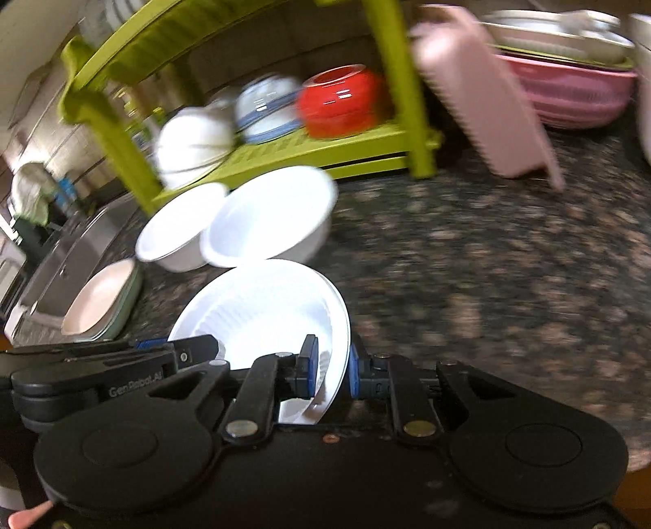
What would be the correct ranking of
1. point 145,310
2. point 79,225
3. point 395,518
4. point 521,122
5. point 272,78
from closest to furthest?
point 395,518 < point 521,122 < point 145,310 < point 272,78 < point 79,225

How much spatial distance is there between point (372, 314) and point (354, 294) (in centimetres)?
2.7

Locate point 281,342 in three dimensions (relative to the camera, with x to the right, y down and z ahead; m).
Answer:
(-0.033, 0.049, 0.191)

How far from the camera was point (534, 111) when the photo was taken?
28.6 cm

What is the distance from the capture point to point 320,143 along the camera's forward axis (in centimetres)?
33.4

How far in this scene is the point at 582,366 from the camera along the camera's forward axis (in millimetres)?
142

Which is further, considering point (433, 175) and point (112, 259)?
point (112, 259)

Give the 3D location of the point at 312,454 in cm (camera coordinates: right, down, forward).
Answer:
(-0.4, 3.6, 5.0)

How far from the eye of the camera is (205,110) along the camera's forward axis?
1.229 ft

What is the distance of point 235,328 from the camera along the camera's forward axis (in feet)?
0.656

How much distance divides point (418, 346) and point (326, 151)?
230 millimetres

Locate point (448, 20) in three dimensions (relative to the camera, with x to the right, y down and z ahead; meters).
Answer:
(0.104, -0.221, 0.191)

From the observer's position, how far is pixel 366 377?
9.5cm

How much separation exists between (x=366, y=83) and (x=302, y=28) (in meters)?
0.290

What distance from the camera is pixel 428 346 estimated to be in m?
0.197

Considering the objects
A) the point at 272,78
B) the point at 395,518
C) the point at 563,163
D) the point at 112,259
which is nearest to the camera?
the point at 395,518

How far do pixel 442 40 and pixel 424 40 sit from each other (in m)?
0.032

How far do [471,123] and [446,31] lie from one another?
9.0cm

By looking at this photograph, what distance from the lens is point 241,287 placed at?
197 millimetres

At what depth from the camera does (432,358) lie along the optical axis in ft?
0.623

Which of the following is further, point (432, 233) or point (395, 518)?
point (432, 233)

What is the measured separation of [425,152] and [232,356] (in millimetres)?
261

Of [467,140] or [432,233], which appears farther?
[467,140]
